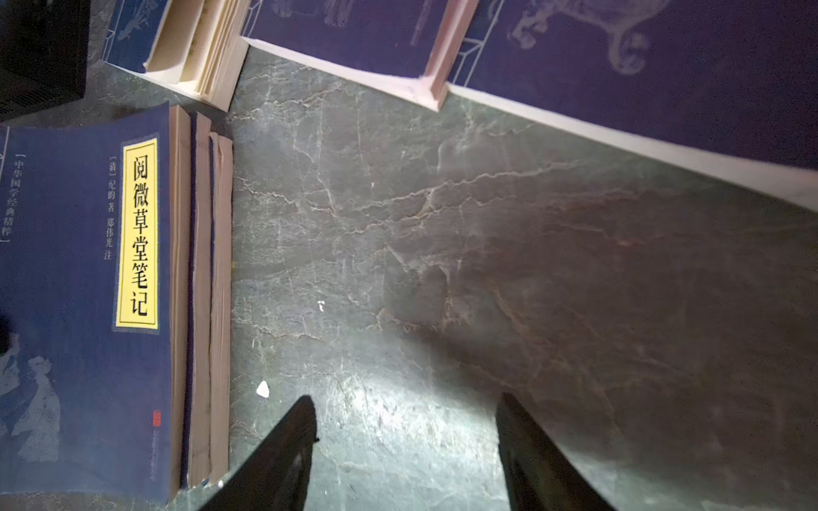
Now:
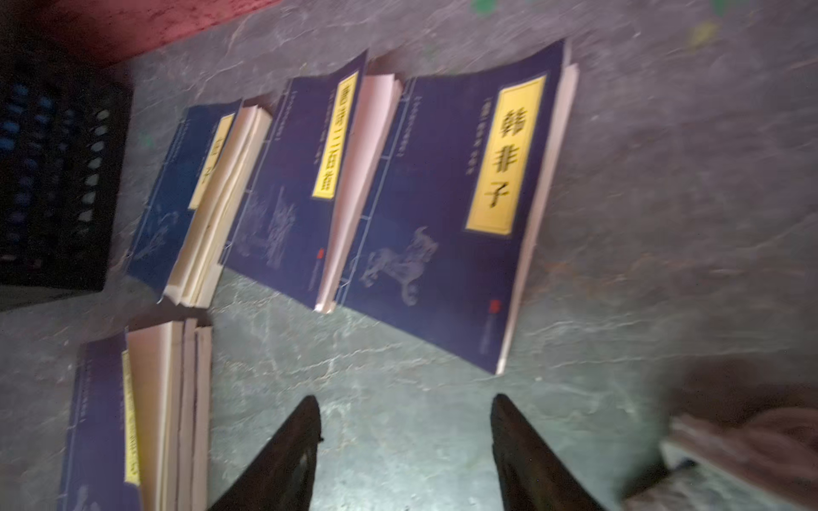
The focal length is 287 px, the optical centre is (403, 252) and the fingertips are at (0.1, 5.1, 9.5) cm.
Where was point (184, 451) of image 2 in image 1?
[200, 300]
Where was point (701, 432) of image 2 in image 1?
out of view
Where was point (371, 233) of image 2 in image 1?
out of view
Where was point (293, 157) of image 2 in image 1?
out of view
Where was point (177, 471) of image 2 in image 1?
[190, 325]
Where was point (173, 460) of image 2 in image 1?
[183, 308]
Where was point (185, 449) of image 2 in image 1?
[201, 297]
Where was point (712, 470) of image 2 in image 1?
out of view
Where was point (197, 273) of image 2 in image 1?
[205, 42]
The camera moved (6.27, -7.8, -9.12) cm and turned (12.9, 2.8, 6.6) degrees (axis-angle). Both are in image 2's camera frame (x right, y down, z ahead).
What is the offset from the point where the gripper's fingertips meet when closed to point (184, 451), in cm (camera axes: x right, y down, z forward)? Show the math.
In image 1: (200, 300)
Lens distortion: small, but non-square pixels can throw off triangulation
Depth ≈ 23.1 cm
Right of the camera ≈ -17.7 cm
Down from the camera ≈ 15.0 cm
Offset = (right, down, depth) - fingertips = (-17.7, 15.0, 23.1) - (0.1, 5.1, 9.5) = (-17.8, 9.9, 13.6) cm
Between the fingers? no
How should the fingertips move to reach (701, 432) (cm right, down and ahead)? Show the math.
In image 1: out of view, so can't triangulate
Depth ≈ 14.2 cm
Right of the camera ≈ 14.8 cm
Down from the camera ≈ 8.3 cm
Offset = (right, down, depth) - fingertips = (14.8, 8.3, 14.2) - (0.1, 5.1, 9.5) = (14.7, 3.2, 4.7) cm
Between the fingers? no
